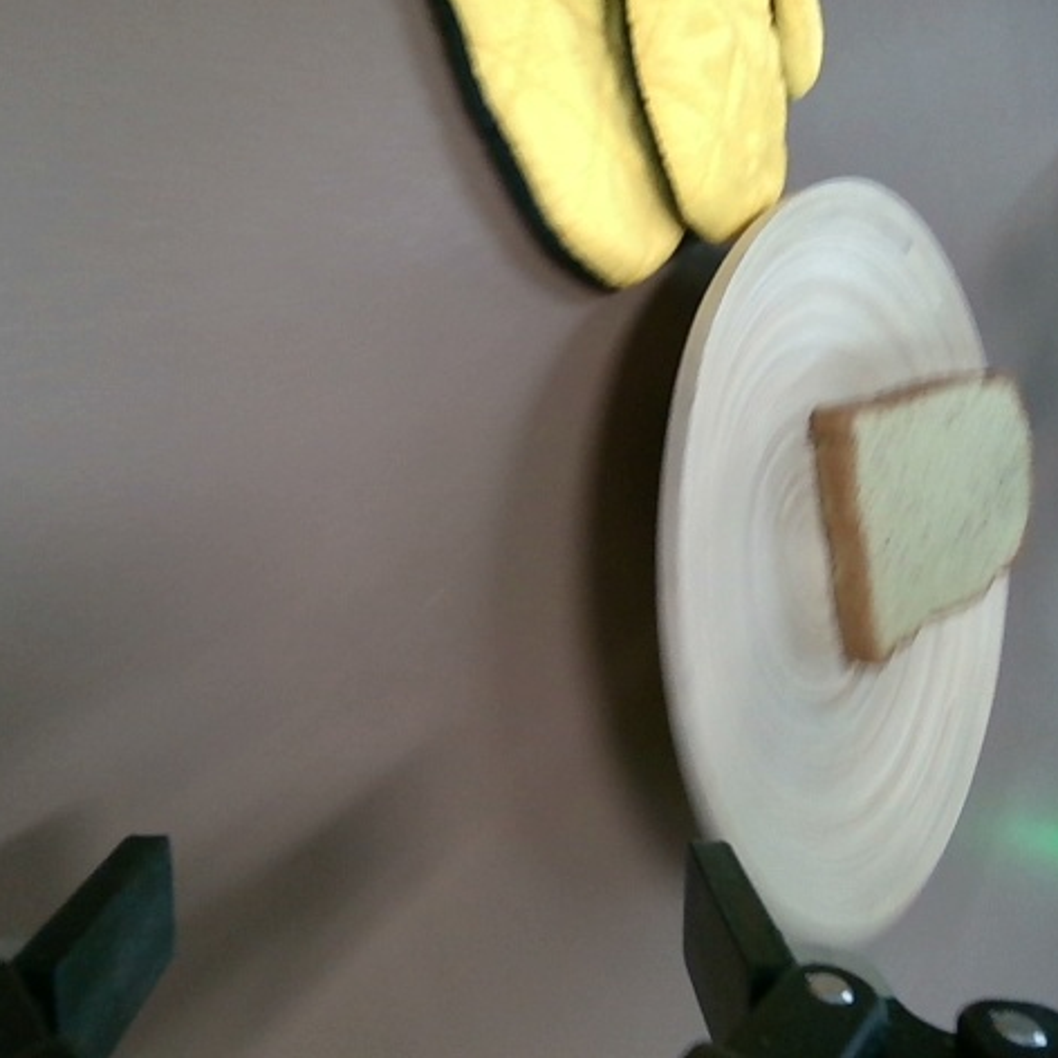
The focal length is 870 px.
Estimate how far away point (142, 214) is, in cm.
18.5
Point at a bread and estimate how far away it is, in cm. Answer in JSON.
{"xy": [920, 465], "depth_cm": 38.1}
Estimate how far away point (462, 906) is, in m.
0.244
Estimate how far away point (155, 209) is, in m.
0.187
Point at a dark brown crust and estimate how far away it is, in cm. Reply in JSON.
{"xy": [830, 424], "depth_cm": 34.7}
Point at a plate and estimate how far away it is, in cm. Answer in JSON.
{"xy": [826, 765], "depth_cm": 35.0}
